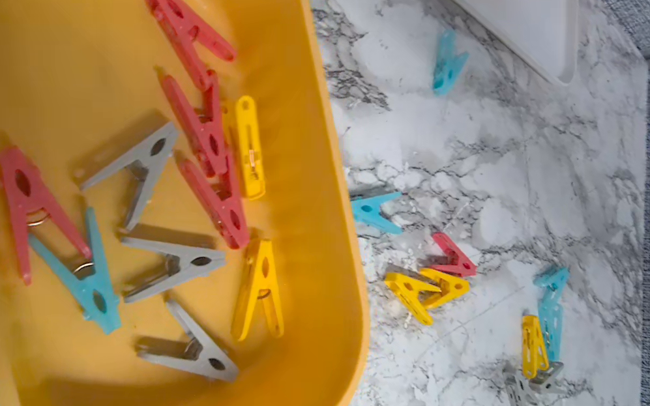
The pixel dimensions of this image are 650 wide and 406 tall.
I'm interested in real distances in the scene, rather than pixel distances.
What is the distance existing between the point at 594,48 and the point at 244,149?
1.887 ft

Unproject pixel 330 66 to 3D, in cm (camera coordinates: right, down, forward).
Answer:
(0.2, -9.0, 31.3)

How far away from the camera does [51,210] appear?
178 millimetres

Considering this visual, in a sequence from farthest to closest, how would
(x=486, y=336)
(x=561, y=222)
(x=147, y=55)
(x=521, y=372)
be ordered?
(x=561, y=222), (x=521, y=372), (x=486, y=336), (x=147, y=55)

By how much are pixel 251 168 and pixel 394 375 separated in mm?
188

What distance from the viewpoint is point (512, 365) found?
0.439 m

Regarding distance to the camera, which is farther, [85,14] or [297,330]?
[297,330]

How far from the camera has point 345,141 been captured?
317 millimetres

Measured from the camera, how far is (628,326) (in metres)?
0.634

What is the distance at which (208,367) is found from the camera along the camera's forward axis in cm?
22.2

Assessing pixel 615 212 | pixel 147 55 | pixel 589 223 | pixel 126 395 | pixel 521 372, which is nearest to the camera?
pixel 126 395

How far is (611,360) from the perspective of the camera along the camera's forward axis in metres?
0.590

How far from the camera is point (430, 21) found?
0.394 m

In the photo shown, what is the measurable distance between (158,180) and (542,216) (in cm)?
42.2

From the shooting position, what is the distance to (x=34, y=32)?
187mm

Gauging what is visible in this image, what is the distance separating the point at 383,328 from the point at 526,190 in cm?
24.3

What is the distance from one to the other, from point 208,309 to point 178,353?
2.7 cm

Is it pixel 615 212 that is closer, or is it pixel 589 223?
pixel 589 223

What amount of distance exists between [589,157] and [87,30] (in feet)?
1.924

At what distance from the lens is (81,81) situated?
0.200 meters

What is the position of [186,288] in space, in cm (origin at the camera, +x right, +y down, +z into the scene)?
(-7.6, 4.4, 22.9)

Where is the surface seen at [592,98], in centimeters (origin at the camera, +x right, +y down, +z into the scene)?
(33.6, -12.5, 61.2)

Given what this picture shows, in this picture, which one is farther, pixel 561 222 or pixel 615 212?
pixel 615 212
